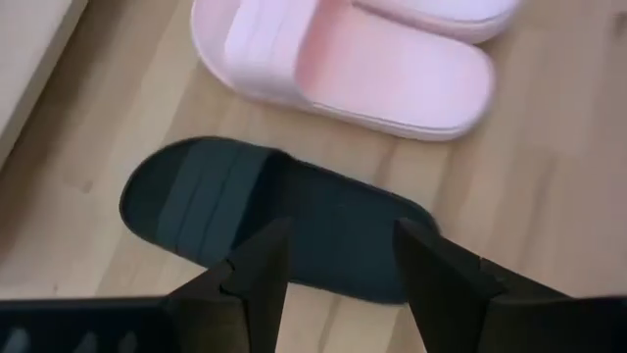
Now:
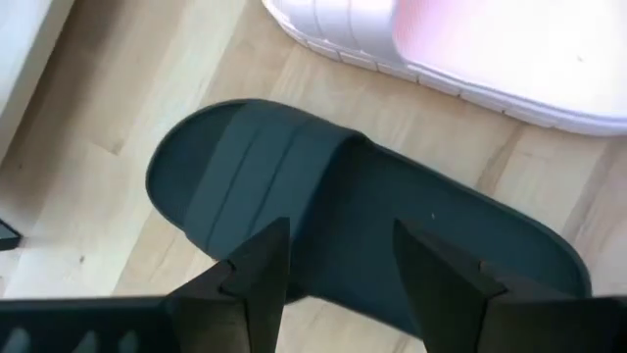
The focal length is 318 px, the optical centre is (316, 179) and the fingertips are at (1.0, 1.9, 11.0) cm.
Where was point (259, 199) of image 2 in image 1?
[212, 206]
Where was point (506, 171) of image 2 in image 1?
[391, 170]
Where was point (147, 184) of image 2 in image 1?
[121, 212]
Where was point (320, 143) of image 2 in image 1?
[255, 163]
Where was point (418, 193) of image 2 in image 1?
[330, 190]
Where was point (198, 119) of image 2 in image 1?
[161, 155]
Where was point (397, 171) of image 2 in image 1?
[313, 177]
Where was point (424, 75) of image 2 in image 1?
[325, 111]
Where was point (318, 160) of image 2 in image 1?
[254, 172]
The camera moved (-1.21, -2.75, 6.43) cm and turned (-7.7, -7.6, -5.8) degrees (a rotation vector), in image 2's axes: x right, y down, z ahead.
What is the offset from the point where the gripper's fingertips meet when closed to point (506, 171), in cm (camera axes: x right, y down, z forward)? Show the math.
In image 1: (391, 170)
Lens distortion: small
With the camera's turn undone = (391, 170) rotated by (7.7, 7.6, 5.8) degrees = (441, 136)
Parallax in x = 441 - 506 = -65 px
Pixels from centre = 441 - 316 = 125 px
Depth = (focal length × move right - pixels from centre × move ahead) / parallax = (318 × (-1.21) - 125 × 6.43) / (-65) = (-384.78 - 803.75) / (-65) = -1188.53 / (-65) = 18.3 cm
Right of the camera ≈ 11.1 cm
Down from the camera ≈ -0.5 cm
Offset = (right, down, depth) - fingertips = (11.1, -0.5, 18.3) - (1.0, 1.9, 11.0) = (10.1, -2.4, 7.3) cm
Is that point where the fingertips would close? no
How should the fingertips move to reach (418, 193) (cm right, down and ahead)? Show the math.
In image 1: (330, 190)
Lens distortion: small
With the camera's turn undone = (330, 190) rotated by (7.7, 7.6, 5.8) degrees = (374, 151)
Parallax in x = 374 - 418 = -44 px
Pixels from centre = 374 - 316 = 58 px
Depth = (focal length × move right - pixels from centre × move ahead) / parallax = (318 × (-1.21) - 58 × 6.43) / (-44) = (-384.78 - 372.94) / (-44) = -757.72 / (-44) = 17.2 cm
Right of the camera = (x - centre x) × depth / focal length = (418 - 316) × 17.2 / 318 = 5.5 cm
Down from the camera = (y - centre y) × depth / focal length = (193 - 179) × 17.2 / 318 = 0.8 cm
Offset = (right, down, depth) - fingertips = (5.5, 0.8, 17.2) - (1.0, 1.9, 11.0) = (4.5, -1.1, 6.2) cm
Is that point where the fingertips would close? no
